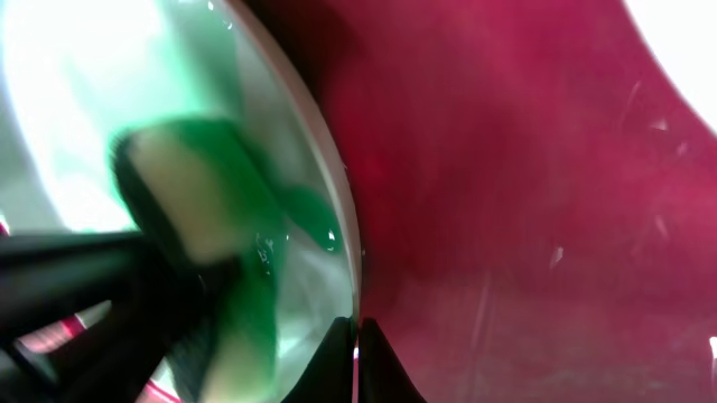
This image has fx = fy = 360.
Relative to the tray @ (x=505, y=202), how far left/right, up/down and forward/back is the sponge @ (x=184, y=213), using the camera's directions?

Left by 83 mm, down by 3 mm, forward by 15 mm.

Imagine someone sliding the plate @ (x=269, y=133) over to the tray @ (x=505, y=202). Right or left, in the image?

Right.

To be placed on the plate @ (x=269, y=133), does the sponge @ (x=184, y=213) have to go down or up in the frame?

Up.

